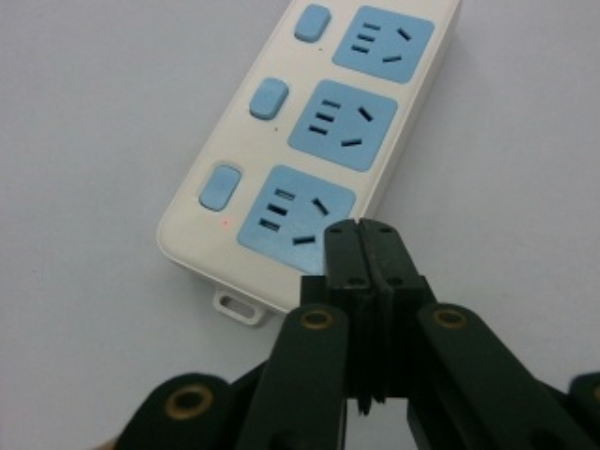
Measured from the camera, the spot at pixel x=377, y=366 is 3 in away.
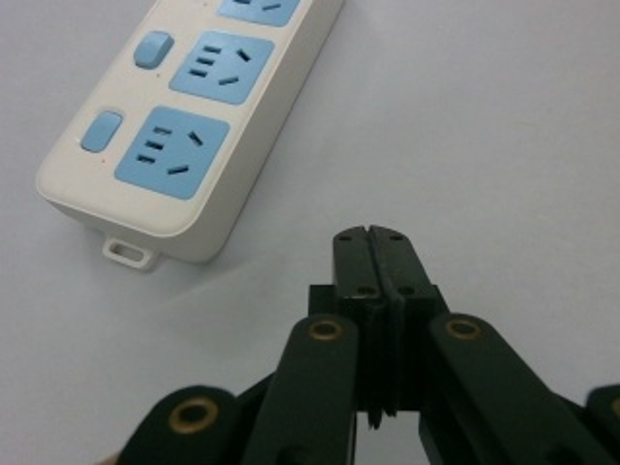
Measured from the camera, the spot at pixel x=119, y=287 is 7 in away.
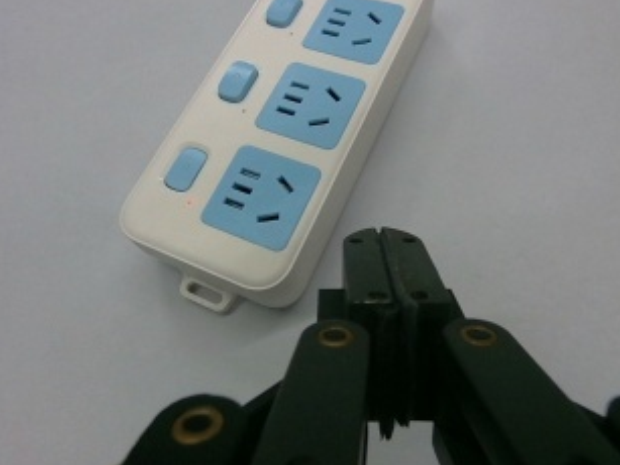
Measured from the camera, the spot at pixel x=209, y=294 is 7 in away.
